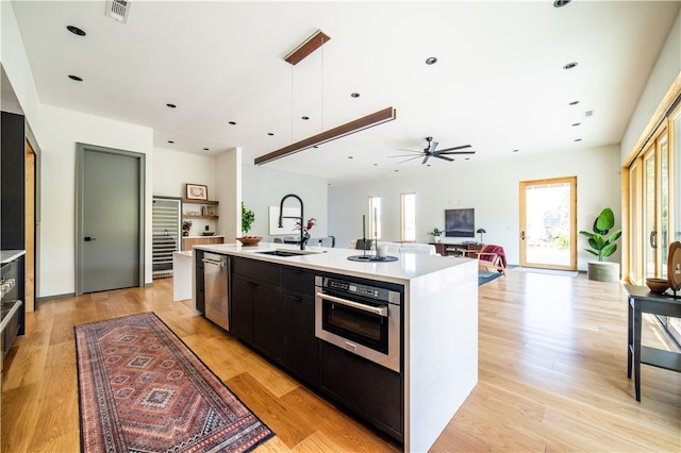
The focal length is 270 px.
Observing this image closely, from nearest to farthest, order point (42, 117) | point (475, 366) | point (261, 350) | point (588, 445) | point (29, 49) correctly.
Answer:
point (588, 445), point (475, 366), point (261, 350), point (29, 49), point (42, 117)

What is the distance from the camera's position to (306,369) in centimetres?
189

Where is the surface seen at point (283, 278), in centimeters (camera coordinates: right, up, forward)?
(-43, -39, 206)

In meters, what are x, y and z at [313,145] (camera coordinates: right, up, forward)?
(-0.29, 0.87, 2.93)

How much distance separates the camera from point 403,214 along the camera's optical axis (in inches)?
389

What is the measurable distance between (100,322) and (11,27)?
2.93m

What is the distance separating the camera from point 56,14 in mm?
2346

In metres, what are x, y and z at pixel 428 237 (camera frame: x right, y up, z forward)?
(2.96, -0.38, 9.22)

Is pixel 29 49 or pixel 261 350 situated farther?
pixel 29 49

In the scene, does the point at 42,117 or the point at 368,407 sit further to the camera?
the point at 42,117

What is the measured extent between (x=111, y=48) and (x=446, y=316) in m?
3.91

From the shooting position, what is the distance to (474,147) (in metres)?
6.29

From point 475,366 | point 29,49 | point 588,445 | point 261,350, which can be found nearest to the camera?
point 588,445

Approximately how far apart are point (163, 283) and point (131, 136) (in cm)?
278

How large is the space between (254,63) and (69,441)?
3375mm

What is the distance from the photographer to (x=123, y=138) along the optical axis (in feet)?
15.8

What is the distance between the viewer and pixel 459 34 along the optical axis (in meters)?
2.53

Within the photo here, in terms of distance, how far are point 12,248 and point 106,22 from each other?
2.33 meters

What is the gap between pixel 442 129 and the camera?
5.09 m

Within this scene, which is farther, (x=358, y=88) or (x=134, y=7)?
(x=358, y=88)

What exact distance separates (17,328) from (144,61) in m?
2.96

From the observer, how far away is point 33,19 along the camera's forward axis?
240cm

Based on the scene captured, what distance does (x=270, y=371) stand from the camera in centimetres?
216
